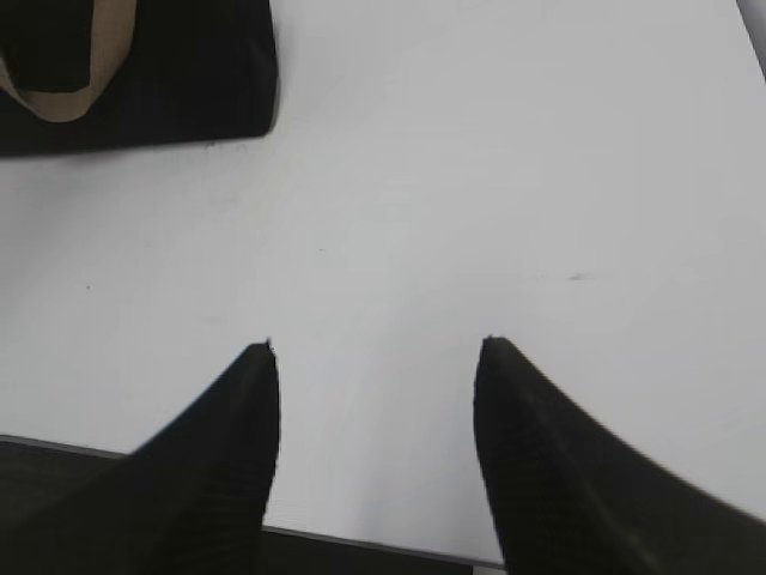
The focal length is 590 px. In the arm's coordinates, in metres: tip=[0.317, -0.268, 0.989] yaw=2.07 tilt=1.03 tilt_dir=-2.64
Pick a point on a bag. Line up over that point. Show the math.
Bag: at (62, 47)
Where the gripper would land: (372, 556)
Gap right in the image ~ -0.200 m
Gap up in the image ~ 0.289 m
Image right, in the arm's axes = (cos(yaw), sin(yaw)) = (cos(2.07), sin(2.07)) = (-0.479, 0.878)
Image up, in the arm's axes = (-sin(yaw), cos(yaw)) = (-0.878, -0.479)
Move = gap right * image right + gap up * image up = -0.200 * (-0.479, 0.878) + 0.289 * (-0.878, -0.479) = (-0.158, -0.314) m
Goal = tip + move = (0.317, -0.268) + (-0.158, -0.314) = (0.159, -0.582) m
Distance to move = sqrt((-0.158)**2 + (-0.314)**2) = 0.352 m
Lined up already (within 0.02 m)? 0.352 >= 0.02, so no
